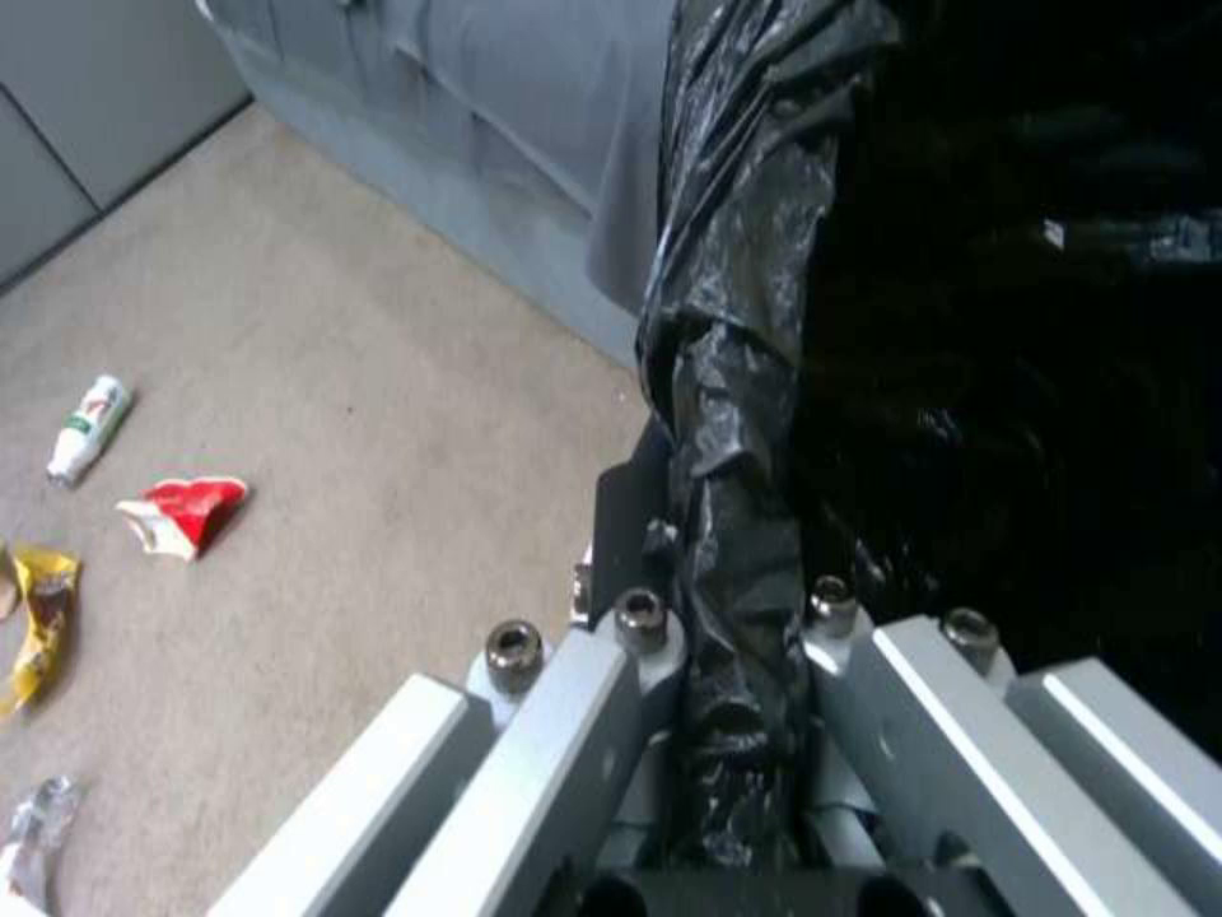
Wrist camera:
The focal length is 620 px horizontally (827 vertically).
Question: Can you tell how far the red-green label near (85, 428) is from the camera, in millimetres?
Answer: 900 mm.

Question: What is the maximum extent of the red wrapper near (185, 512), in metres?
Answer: 0.139 m.

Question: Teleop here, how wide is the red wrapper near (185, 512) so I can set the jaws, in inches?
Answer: 3.5 in.

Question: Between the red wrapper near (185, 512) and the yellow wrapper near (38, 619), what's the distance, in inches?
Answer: 7.9 in.

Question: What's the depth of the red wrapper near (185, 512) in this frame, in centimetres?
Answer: 73.7 cm.

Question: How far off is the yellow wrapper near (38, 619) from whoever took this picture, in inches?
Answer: 29.0 in.

